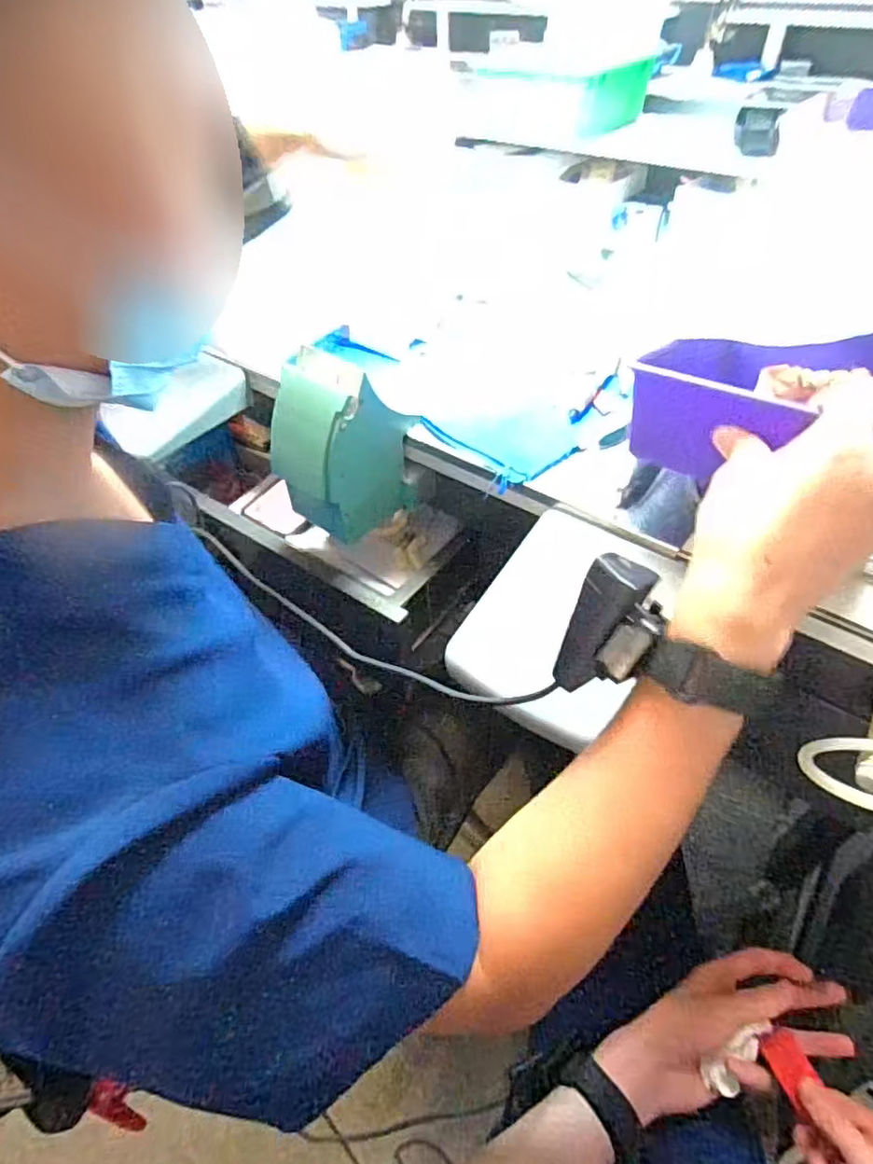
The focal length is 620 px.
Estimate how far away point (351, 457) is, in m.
0.48
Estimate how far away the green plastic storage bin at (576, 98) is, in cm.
71.2
